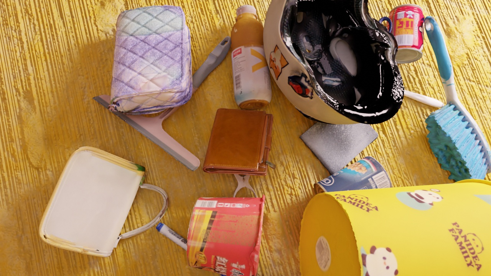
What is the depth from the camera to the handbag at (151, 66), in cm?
61.0
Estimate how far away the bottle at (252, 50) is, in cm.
64.6
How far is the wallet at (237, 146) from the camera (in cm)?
60.2
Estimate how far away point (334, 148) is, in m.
0.65
